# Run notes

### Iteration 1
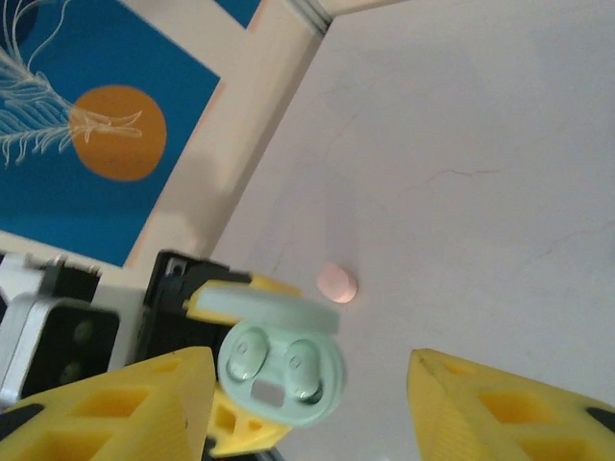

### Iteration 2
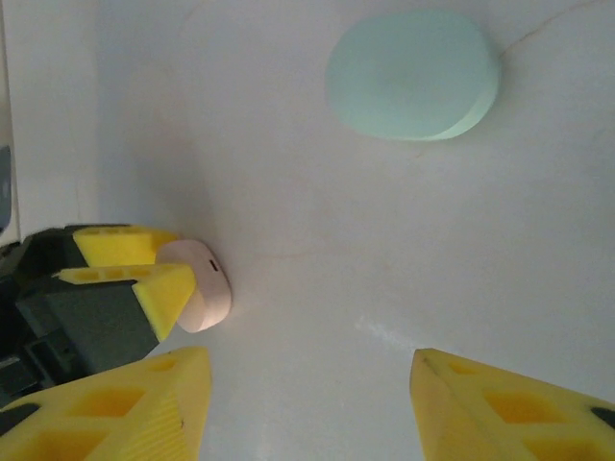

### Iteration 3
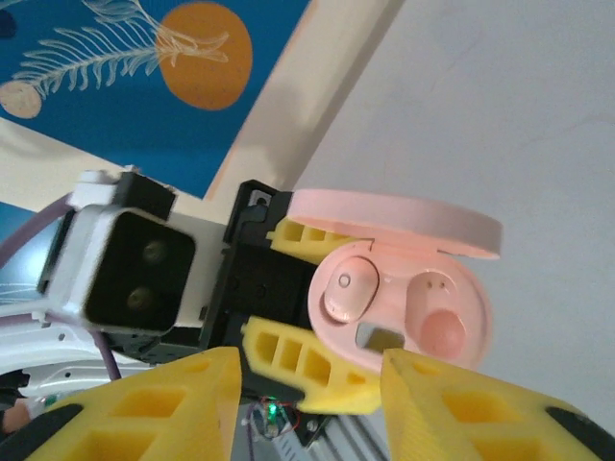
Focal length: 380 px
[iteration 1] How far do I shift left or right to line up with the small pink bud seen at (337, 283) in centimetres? right 3.6
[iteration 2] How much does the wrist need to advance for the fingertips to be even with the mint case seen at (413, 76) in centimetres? 6.3
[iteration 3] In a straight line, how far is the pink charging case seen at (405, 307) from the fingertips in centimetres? 3.9
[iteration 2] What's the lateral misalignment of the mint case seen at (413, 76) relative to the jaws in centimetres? right 3.3
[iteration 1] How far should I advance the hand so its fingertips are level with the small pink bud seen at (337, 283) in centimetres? 33.3
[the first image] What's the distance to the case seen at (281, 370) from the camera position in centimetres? 15.5
